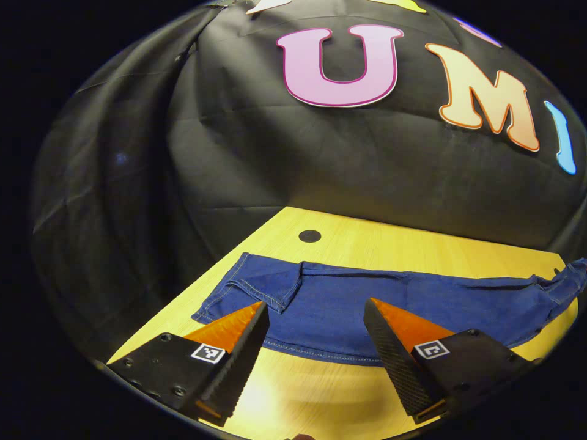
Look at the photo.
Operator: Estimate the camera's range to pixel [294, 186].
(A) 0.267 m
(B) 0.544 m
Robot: (B) 0.544 m
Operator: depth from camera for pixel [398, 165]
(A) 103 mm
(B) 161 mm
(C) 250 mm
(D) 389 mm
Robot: (D) 389 mm
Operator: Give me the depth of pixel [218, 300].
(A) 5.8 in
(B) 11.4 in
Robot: (B) 11.4 in
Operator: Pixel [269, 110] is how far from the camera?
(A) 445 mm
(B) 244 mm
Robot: (A) 445 mm
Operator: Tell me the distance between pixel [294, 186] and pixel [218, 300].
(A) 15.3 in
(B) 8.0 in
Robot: (A) 15.3 in
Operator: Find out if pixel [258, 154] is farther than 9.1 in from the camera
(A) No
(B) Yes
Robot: (B) Yes
